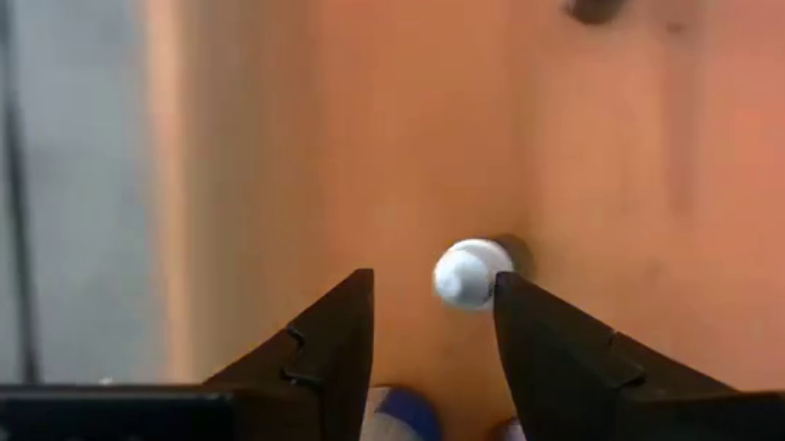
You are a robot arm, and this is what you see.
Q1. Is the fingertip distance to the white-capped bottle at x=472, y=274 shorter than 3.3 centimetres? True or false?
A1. True.

